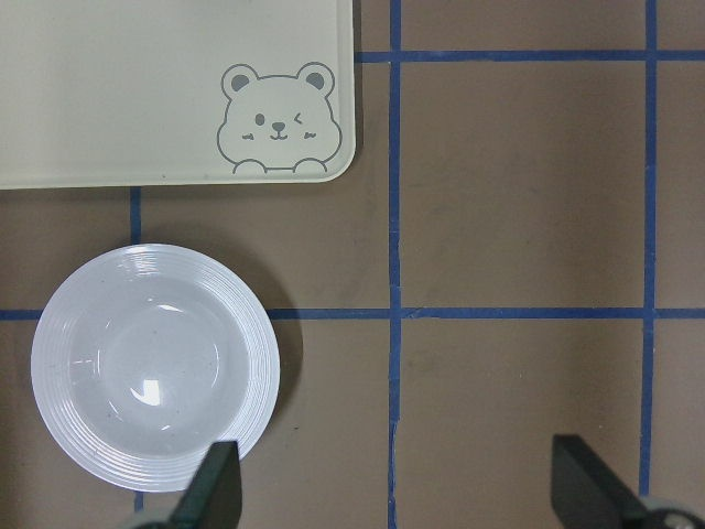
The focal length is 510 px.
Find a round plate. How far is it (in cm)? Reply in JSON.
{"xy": [155, 355], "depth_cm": 48.0}
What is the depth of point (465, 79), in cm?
47.1
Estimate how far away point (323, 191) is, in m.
0.478
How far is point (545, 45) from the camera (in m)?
0.469
